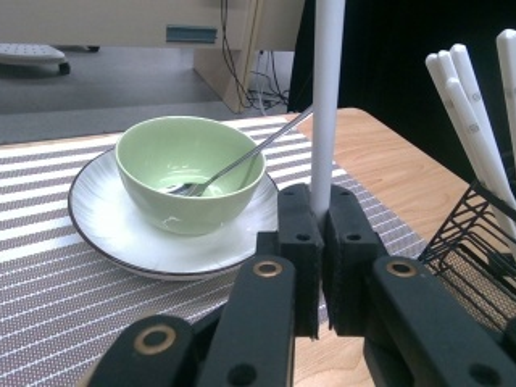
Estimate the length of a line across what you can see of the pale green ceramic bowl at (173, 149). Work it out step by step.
Actual span: about 11.6 cm
Opposite edges: (119, 139), (247, 203)
Apparent span = sqrt((247 - 119)^2 + (203 - 139)^2) = 143 px
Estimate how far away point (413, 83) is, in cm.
115.5
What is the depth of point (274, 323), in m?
0.057
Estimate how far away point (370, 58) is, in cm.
131.8
